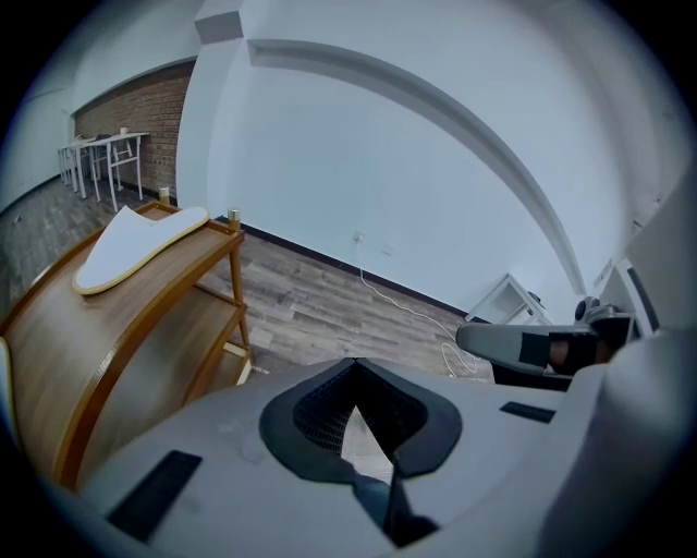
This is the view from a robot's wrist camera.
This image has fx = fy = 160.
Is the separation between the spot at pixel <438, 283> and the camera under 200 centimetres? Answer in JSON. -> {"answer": true}
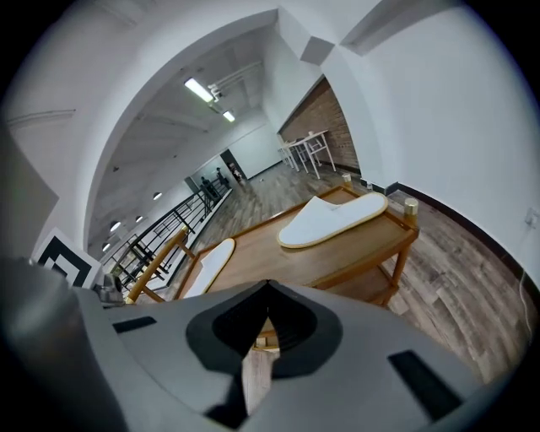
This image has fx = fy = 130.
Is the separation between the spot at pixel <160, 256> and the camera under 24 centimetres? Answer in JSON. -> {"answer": false}
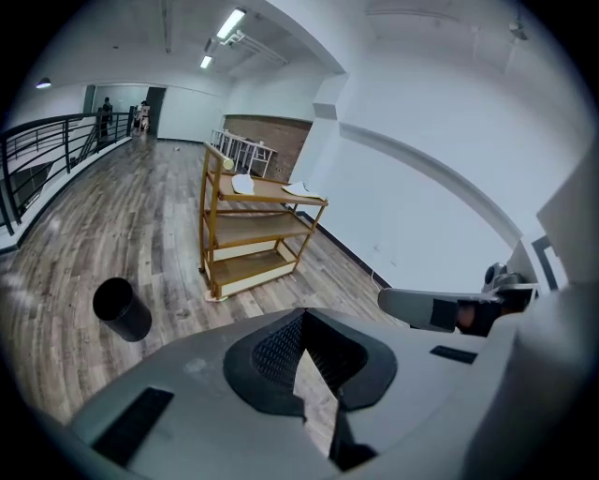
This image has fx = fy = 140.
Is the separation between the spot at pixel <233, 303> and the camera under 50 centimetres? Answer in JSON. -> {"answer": false}
